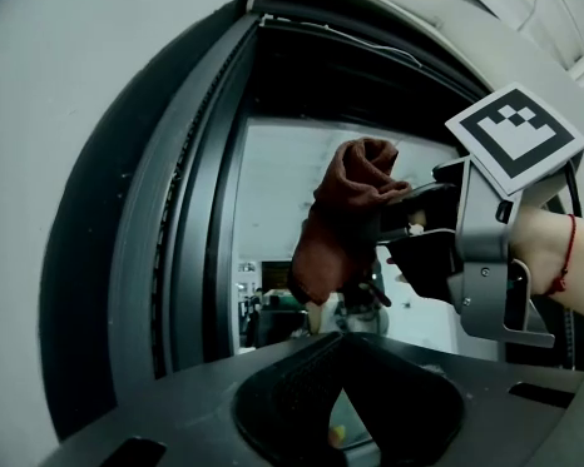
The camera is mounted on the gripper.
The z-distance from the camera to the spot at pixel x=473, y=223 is 6.9 cm.
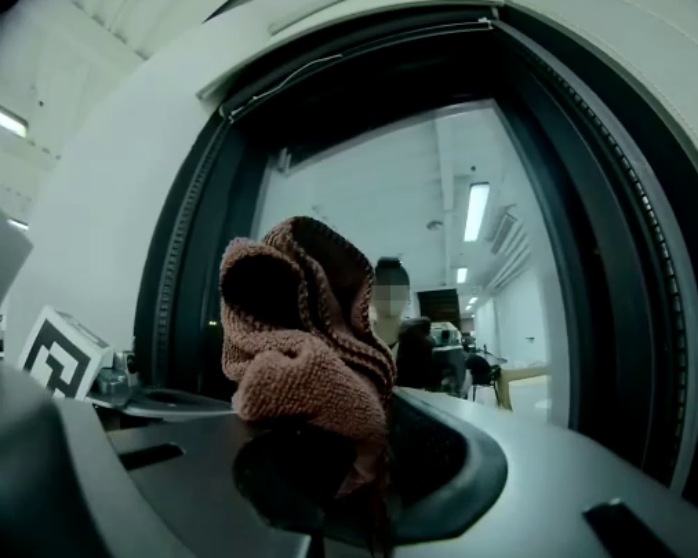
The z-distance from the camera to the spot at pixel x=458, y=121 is 132.8 cm.
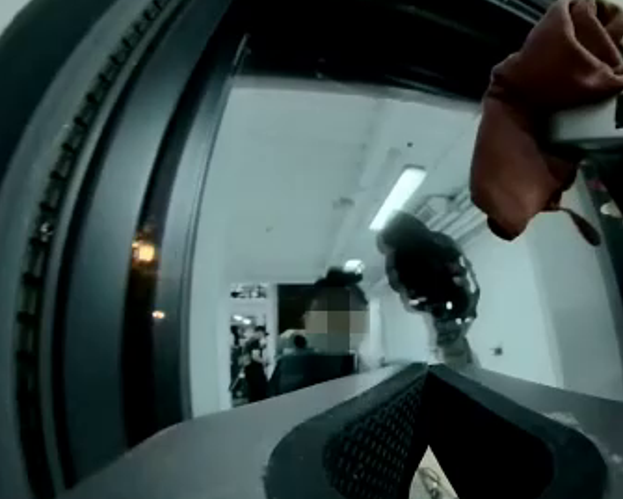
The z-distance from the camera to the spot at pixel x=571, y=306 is 44.1 cm.
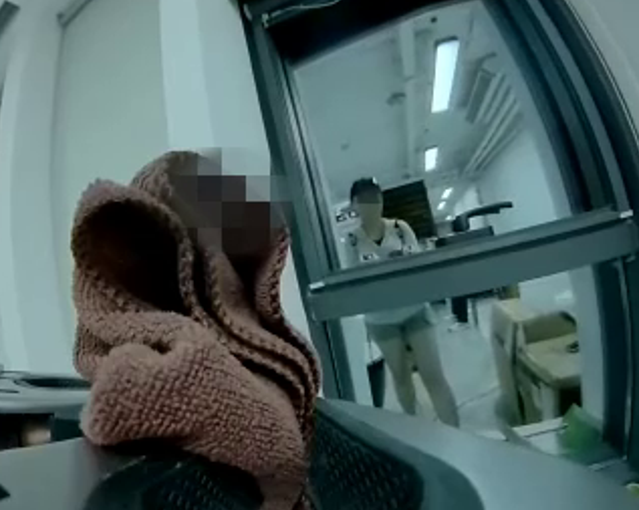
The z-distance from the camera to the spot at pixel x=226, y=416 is 6.6 cm.
